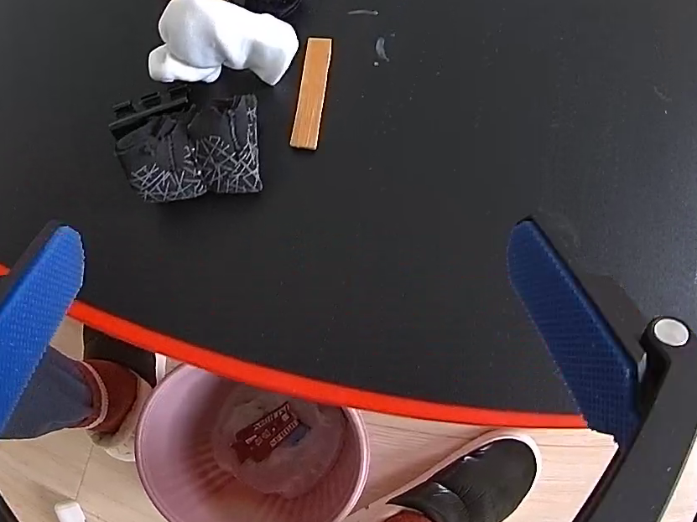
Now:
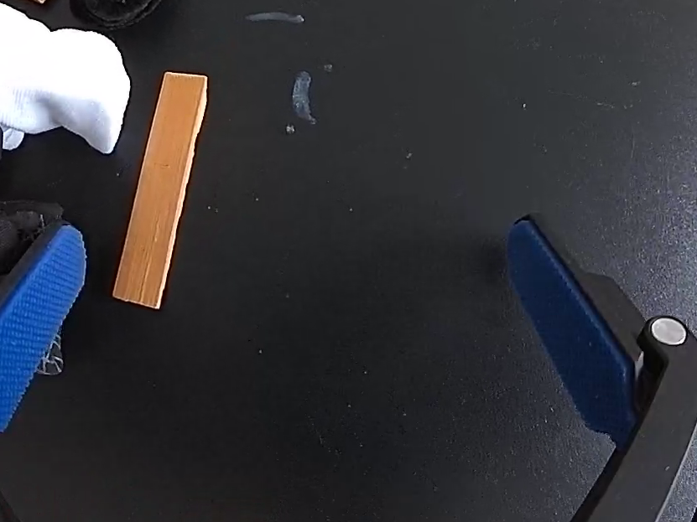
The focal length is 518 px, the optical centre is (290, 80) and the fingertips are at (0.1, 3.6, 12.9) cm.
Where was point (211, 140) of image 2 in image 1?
[335, 70]
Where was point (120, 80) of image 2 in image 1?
[293, 39]
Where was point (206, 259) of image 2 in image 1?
[337, 126]
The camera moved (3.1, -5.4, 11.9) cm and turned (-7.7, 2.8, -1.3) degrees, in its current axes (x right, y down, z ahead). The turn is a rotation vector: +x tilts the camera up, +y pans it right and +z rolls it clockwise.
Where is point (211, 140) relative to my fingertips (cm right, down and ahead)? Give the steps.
Same point in image 1: (335, 70)
Lens distortion: small
With the camera's turn undone = (335, 70) rotated by (7.7, -2.8, 1.3) degrees = (311, 1)
Disparity in y = 1 - 140 = -139 px
Pixels from centre = 1 - 80 = -79 px
Depth = (focal length * move down - pixels from centre * move ahead) / disparity = (518 * (-5.4) - (-79) * 11.9) / (-139) = (-2797.2 - (-940.1)) / (-139) = -1857.1 / (-139) = 13.4 cm
Right of the camera = (x - centre x) * depth / focal length = (211 - 290) * 13.4 / 518 = -2.0 cm
Down from the camera = (y - centre y) * depth / focal length = (140 - 80) * 13.4 / 518 = 1.6 cm
Offset = (right, down, depth) - fingertips = (-2.0, 1.6, 13.4) - (0.1, 3.6, 12.9) = (-2.1, -2.0, 0.5) cm
Between the fingers? no
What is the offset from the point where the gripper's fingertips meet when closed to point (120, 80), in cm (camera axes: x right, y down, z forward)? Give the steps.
Same point in image 1: (293, 39)
Lens distortion: small
With the camera's turn undone = (293, 39) rotated by (7.7, -2.8, 1.3) degrees = (269, -33)
Disparity in x = 269 - 120 = 149 px
Pixels from centre = 269 - 290 = -21 px
Depth = (focal length * move right - pixels from centre * move ahead) / disparity = (518 * 3.1 - (-21) * 11.9) / 149 = (1605.8 - (-249.9)) / 149 = 1855.7 / 149 = 12.5 cm
Right of the camera ≈ -4.3 cm
Down from the camera ≈ 0.0 cm
Offset = (right, down, depth) - fingertips = (-4.3, 0.0, 12.5) - (0.1, 3.6, 12.9) = (-4.4, -3.6, -0.4) cm
Between the fingers? no
